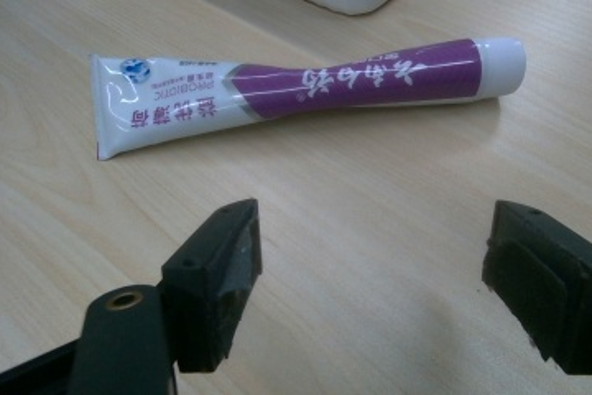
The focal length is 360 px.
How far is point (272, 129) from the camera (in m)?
0.172
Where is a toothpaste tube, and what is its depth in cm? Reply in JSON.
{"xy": [166, 99], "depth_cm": 15.5}
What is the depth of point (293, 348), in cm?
12.1
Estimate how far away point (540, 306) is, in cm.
7.8
